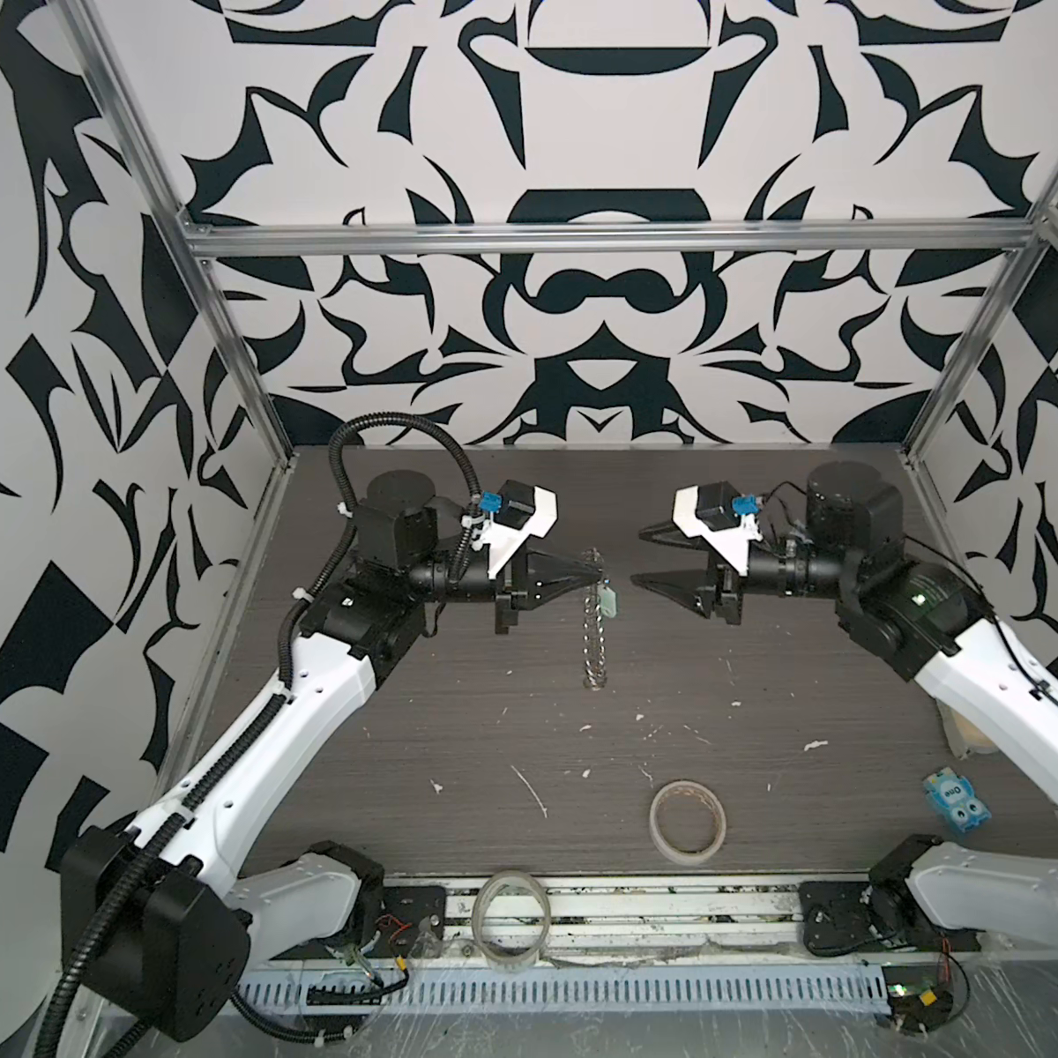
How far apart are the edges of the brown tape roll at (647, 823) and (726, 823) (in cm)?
10.0
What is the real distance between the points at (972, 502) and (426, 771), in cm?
96.8
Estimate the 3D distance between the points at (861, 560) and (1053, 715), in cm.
15.6
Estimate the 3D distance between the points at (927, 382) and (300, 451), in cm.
113.7
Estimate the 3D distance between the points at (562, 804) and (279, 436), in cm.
82.1
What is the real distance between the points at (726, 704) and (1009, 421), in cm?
61.7
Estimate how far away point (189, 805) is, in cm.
41.7
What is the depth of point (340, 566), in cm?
58.0
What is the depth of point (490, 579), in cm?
60.5
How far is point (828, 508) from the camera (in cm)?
52.2
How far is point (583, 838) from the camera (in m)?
0.817
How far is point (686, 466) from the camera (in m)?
1.252
